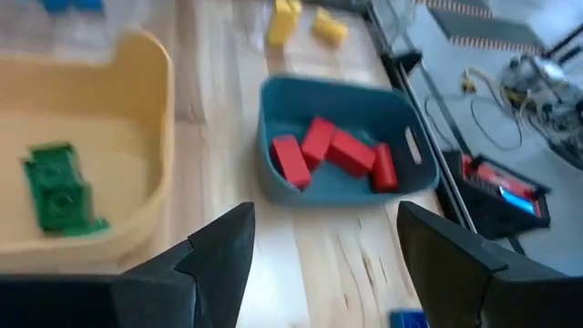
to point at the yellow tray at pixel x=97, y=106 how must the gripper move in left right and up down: Left: 8.6 inches / up: 0.3 inches
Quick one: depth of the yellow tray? 12.1 inches
